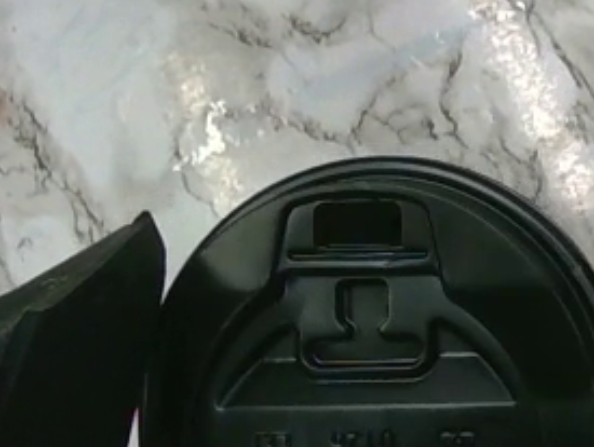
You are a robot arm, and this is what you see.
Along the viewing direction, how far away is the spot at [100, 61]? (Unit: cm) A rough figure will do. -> 30 centimetres, roughly.
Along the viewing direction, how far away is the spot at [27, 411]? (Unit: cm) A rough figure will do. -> 11 centimetres, roughly.
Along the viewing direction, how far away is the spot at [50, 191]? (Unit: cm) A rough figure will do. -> 30 centimetres, roughly.
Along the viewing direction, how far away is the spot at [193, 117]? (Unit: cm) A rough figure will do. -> 29 centimetres, roughly.
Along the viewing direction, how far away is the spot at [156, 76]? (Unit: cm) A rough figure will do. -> 30 centimetres, roughly.
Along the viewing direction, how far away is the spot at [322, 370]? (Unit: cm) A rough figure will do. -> 14 centimetres, roughly.
